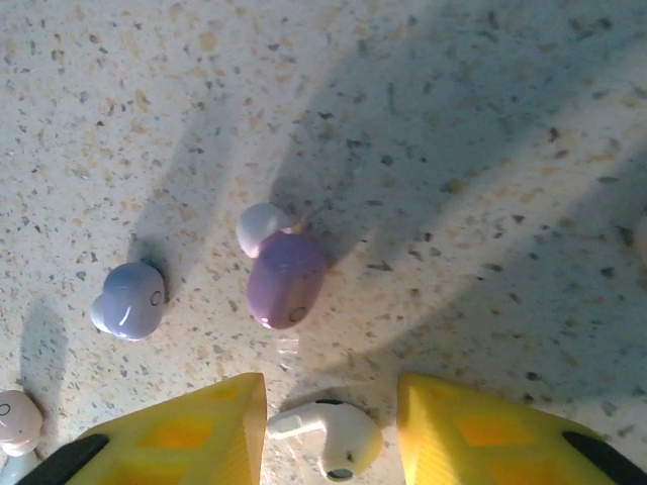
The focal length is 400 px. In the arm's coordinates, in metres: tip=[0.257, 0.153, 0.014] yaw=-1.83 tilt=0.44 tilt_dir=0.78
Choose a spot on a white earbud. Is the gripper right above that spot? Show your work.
White earbud: pixel (351, 447)
Spot straight below the gripper: (339, 380)
Gap right in the picture ≈ 0.007 m
Gap up in the picture ≈ -0.010 m
Picture right, in the arm's axes = (cos(yaw), sin(yaw)) = (cos(-1.83), sin(-1.83)) = (-0.256, -0.967)
Picture up, in the arm's axes = (-sin(yaw), cos(yaw)) = (0.967, -0.256)
Move = gap right · picture right + gap up · picture up = 0.007 · (-0.256, -0.967) + (-0.010) · (0.967, -0.256) = (-0.011, -0.004) m
Target = tip + move = (0.257, 0.153) + (-0.011, -0.004) = (0.246, 0.149) m
Distance to move = √((-0.011)² + (-0.004)²) = 0.012 m
Lined up (within 0.02 m)? 0.012 < 0.02, so yes
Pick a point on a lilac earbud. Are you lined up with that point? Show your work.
Lilac earbud: pixel (286, 278)
Spot straight below the gripper: (339, 380)
Gap right in the picture ≈ -0.006 m
Gap up in the picture ≈ 0.030 m
Picture right, in the arm's axes = (cos(yaw), sin(yaw)) = (cos(-1.83), sin(-1.83)) = (-0.256, -0.967)
Picture up, in the arm's axes = (-sin(yaw), cos(yaw)) = (0.967, -0.256)
Move = gap right · picture right + gap up · picture up = -0.006 · (-0.256, -0.967) + 0.030 · (0.967, -0.256) = (0.031, -0.002) m
Target = tip + move = (0.257, 0.153) + (0.031, -0.002) = (0.288, 0.151) m
Distance to move = √(0.031² + (-0.002)²) = 0.031 m
Lined up (within 0.02 m)? 0.031 ≥ 0.02, so no
